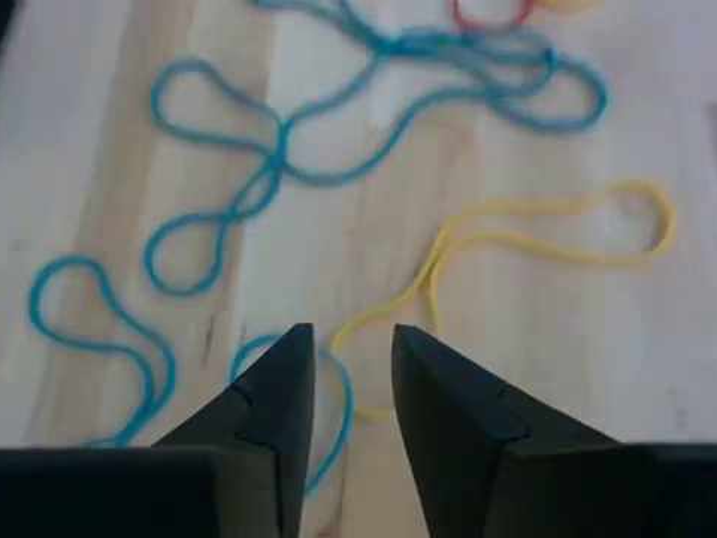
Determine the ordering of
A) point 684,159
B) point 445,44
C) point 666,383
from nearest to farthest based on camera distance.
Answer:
point 666,383
point 684,159
point 445,44

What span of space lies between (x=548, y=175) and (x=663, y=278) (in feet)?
0.175

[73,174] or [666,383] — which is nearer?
[666,383]

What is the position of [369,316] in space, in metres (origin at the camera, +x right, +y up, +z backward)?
(0.004, -0.017, -0.176)

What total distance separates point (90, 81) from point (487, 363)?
0.215 m

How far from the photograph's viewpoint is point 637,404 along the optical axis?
0.164 metres

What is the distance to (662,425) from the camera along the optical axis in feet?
0.530

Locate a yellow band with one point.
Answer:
[542, 241]

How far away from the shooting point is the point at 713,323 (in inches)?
6.77

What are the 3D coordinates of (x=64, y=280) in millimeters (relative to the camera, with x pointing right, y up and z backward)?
(-118, -4, -185)

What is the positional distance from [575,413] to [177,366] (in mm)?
137

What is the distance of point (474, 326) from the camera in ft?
0.572

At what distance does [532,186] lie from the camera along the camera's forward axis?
0.629 ft

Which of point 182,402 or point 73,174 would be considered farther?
point 73,174

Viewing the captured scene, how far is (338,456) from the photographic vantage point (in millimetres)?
161

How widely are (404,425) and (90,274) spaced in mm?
148

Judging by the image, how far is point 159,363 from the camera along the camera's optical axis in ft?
0.567

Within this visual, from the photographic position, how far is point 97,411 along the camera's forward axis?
16.8cm
